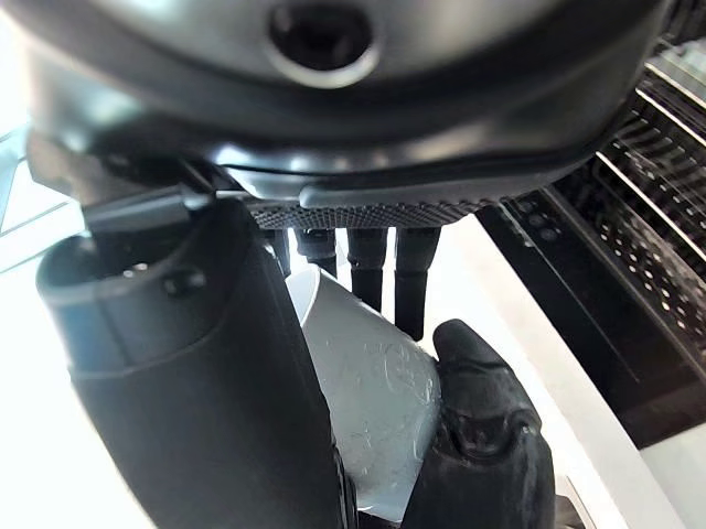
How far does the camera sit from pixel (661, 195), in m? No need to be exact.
0.41 m
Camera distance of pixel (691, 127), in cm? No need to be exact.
42 cm
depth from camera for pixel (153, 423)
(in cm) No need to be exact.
6 cm
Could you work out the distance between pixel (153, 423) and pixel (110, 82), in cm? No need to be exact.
5 cm
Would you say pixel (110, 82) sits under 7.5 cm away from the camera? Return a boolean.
true
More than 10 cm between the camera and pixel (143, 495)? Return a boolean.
false
